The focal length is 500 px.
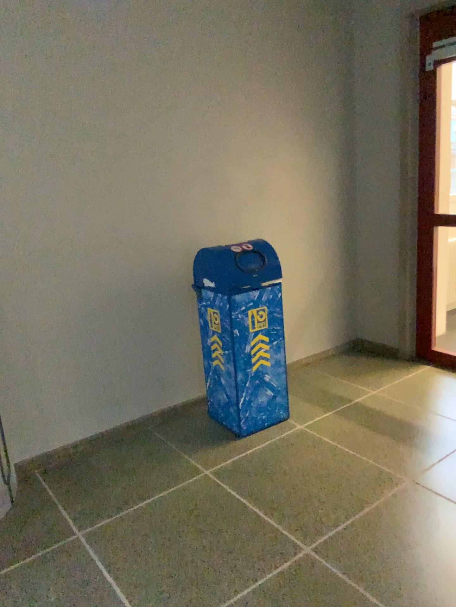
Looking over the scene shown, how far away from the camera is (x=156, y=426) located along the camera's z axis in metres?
3.08

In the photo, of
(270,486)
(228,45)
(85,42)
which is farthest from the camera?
(228,45)

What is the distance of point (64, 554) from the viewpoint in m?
2.07

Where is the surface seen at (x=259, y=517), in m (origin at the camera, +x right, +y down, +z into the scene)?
(0.14, 0.97, 2.21)

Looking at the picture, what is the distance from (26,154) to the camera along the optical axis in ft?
8.17

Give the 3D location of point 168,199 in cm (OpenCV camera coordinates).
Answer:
(-35, -58, 300)

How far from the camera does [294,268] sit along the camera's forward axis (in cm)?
368

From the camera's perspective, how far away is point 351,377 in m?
3.62

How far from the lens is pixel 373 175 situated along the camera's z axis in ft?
12.3

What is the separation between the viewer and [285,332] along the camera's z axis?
147 inches

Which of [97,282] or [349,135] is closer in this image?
[97,282]

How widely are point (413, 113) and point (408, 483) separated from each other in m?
2.41

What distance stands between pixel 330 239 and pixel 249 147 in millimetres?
1030

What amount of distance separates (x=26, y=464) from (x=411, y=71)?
3.42 metres

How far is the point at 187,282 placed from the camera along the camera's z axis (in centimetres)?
314

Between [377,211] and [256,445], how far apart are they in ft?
6.69

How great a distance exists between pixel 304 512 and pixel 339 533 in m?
0.19

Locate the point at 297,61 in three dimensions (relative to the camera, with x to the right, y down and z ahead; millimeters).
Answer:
(474, -1597, 3412)

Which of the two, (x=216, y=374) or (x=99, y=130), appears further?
(x=216, y=374)

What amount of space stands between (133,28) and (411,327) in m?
2.76

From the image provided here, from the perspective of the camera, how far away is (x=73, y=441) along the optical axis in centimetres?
287

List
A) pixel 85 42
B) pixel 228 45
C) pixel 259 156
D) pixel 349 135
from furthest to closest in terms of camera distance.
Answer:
pixel 349 135, pixel 259 156, pixel 228 45, pixel 85 42

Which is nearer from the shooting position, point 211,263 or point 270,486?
point 270,486
